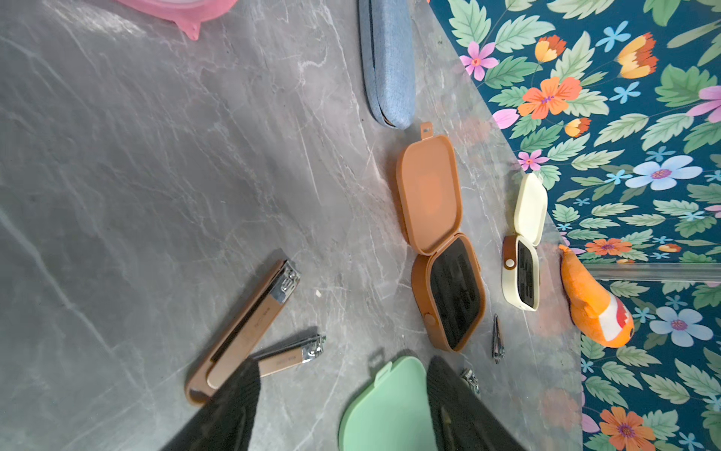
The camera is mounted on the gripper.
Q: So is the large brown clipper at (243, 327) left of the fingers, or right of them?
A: left
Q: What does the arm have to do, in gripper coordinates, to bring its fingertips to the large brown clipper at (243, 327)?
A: 2.5 in left; 1.2 in down; 1.8 in forward.
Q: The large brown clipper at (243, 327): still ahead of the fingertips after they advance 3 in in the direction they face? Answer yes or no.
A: No.
